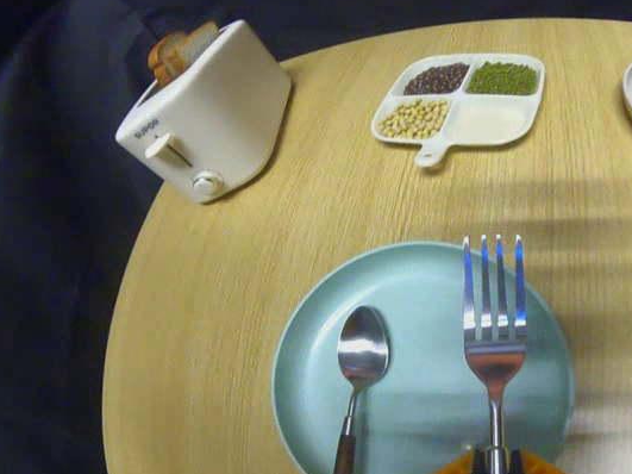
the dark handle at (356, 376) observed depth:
0.25 metres
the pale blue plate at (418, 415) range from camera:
0.22 metres
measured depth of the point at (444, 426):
0.21 metres
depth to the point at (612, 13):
0.37 metres
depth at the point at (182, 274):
0.45 metres
